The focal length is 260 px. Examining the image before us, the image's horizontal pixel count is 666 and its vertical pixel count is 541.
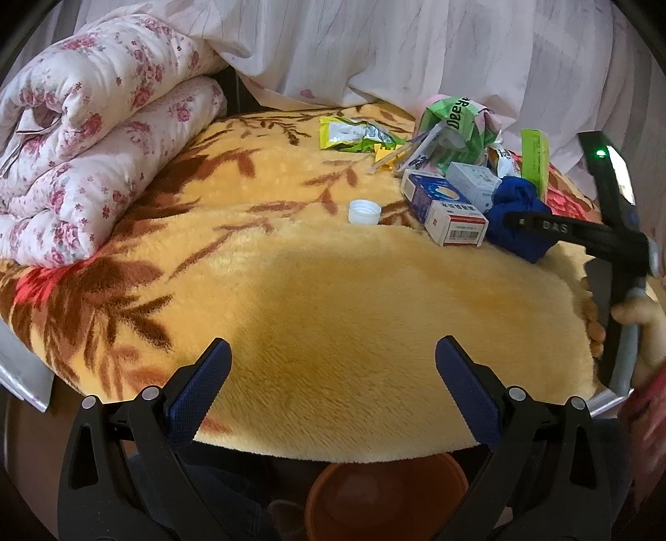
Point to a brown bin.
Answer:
[386, 495]

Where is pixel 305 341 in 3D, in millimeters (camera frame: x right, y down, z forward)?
(-16, 39, 137)

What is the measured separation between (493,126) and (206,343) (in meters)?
0.314

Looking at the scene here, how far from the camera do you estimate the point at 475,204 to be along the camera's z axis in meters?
0.237

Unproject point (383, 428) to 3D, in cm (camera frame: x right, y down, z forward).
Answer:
(2.7, 8.7, 12.0)

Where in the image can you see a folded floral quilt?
(91,124)

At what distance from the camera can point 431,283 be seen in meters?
0.175

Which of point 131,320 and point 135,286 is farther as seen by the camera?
point 135,286

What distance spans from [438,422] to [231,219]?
0.758 ft

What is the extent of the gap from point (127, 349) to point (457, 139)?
35.8 centimetres

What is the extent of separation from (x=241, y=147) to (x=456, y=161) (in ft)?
1.002

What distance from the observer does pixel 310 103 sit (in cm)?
50.9

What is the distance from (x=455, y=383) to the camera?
86mm

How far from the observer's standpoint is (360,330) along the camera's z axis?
0.144m

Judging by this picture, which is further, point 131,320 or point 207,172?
point 207,172

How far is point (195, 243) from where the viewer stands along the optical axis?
196 millimetres

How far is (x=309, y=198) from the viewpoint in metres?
0.278

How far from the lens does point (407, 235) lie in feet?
0.728

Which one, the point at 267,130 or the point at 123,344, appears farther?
the point at 267,130
